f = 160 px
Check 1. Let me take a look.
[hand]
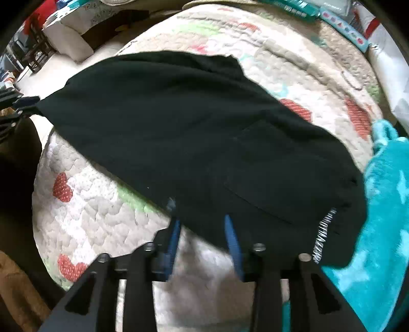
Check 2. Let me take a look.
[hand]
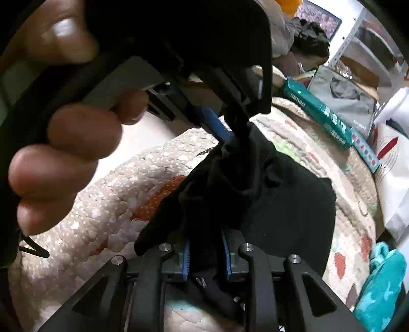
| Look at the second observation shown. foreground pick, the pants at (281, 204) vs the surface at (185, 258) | The surface at (185, 258). |
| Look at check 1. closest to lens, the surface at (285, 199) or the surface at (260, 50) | The surface at (285, 199). |
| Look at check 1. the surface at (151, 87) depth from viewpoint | 144 mm. |
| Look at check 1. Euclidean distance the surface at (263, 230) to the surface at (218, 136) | 89 mm. |
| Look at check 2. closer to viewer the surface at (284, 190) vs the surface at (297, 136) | The surface at (284, 190). |
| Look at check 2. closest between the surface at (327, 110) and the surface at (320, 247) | The surface at (320, 247). |
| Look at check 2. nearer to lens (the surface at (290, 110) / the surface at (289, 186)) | The surface at (289, 186). |
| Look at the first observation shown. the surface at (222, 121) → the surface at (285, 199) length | 89 mm. |
